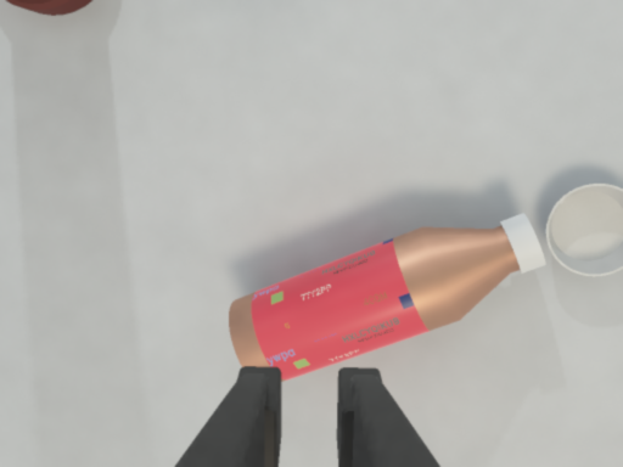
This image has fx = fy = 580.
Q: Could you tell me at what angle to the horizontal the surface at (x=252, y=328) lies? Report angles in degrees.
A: 28
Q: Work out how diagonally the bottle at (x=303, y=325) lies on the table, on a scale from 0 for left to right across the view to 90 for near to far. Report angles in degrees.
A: 24
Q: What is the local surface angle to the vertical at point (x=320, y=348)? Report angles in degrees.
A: 68
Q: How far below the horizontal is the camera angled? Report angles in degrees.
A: 76
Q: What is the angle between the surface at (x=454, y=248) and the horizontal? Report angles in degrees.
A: 44
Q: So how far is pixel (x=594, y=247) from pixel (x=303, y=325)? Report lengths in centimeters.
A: 17
